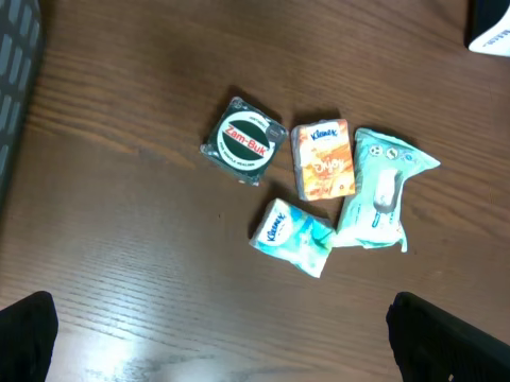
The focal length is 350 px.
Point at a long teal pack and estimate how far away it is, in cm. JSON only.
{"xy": [390, 160], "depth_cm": 33.4}
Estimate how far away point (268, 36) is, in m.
0.354
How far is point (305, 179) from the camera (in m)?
0.336
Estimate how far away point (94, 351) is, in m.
0.334
